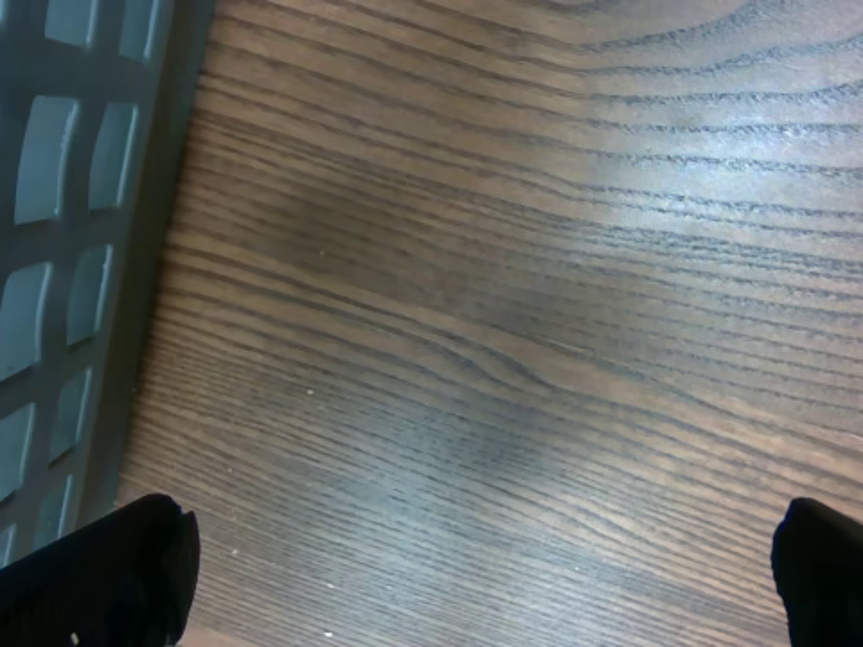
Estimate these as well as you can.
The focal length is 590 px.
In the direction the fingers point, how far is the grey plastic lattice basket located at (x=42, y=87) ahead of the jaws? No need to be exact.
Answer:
2 inches.
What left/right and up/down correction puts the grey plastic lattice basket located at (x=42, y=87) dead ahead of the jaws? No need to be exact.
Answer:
3 inches left, then 3 inches up.
